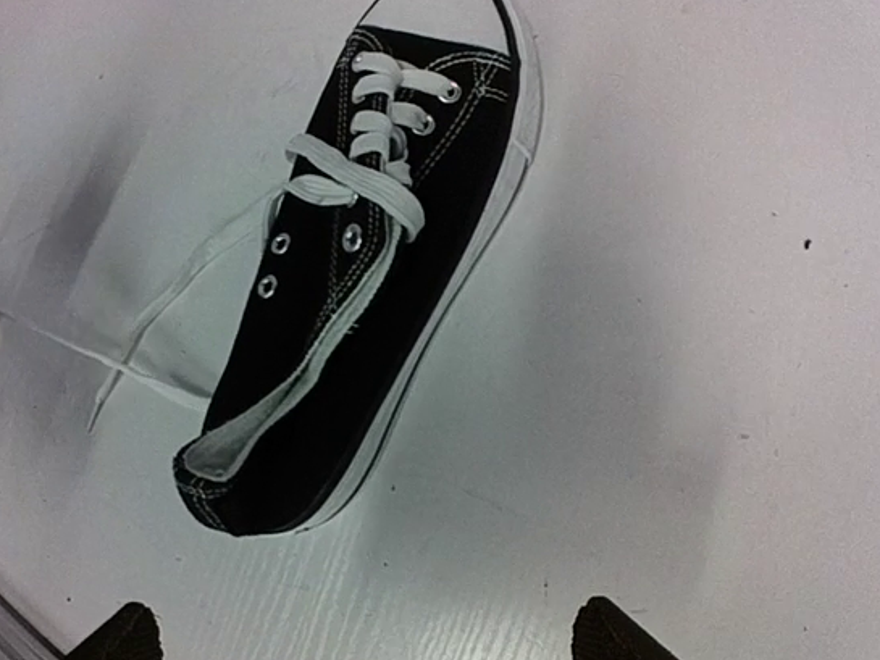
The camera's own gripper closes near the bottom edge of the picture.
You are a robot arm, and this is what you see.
What's the remaining forward stroke to the shoe located at [280, 463]?
(A) 164 millimetres
(B) 81 millimetres
Answer:
(B)
Is the pointing axis of your fingers within 28 millimetres of the shoe located at [280, 463]?
(A) Yes
(B) No
Answer:
(B)
